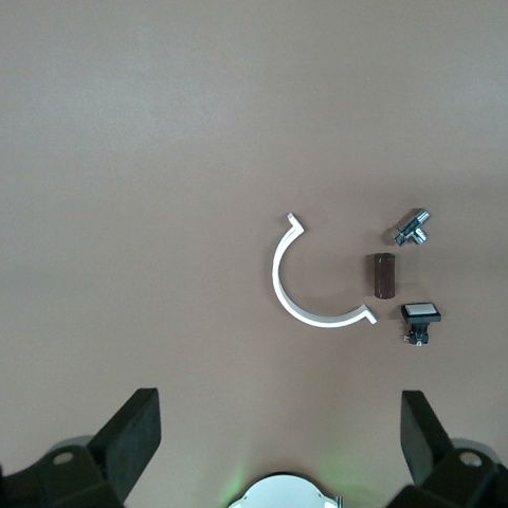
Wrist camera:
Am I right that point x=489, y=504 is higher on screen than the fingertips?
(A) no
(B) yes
(A)
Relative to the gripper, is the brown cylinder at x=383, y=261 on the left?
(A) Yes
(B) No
(B)
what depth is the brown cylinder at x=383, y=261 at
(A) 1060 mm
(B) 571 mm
(B)
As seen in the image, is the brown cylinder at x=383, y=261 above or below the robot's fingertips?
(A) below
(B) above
(B)
